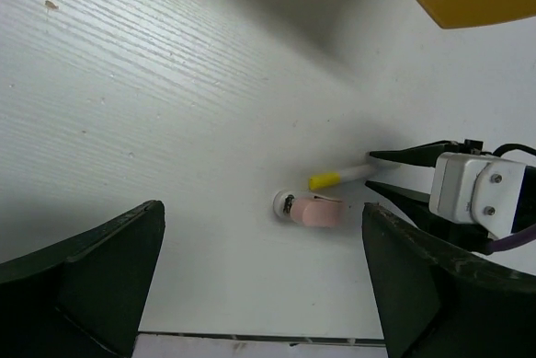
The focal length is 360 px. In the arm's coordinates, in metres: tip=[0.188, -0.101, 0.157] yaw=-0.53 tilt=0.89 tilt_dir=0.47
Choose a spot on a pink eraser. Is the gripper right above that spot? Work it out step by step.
Pink eraser: at (311, 212)
Spot straight below the gripper: (158, 163)
Gap right in the picture ≈ 0.114 m
Gap up in the picture ≈ -0.046 m
Picture right, in the arm's axes = (cos(yaw), sin(yaw)) = (cos(-0.53), sin(-0.53)) = (0.863, -0.506)
Picture up, in the arm's axes = (-sin(yaw), cos(yaw)) = (0.506, 0.863)
Move = gap right * picture right + gap up * picture up = 0.114 * (0.863, -0.506) + (-0.046) * (0.506, 0.863) = (0.075, -0.097) m
Goal = tip + move = (0.188, -0.101) + (0.075, -0.097) = (0.263, -0.198) m
Distance to move = sqrt(0.075^2 + (-0.097)^2) = 0.123 m
Lined up (within 0.02 m)? 0.123 >= 0.02, so no
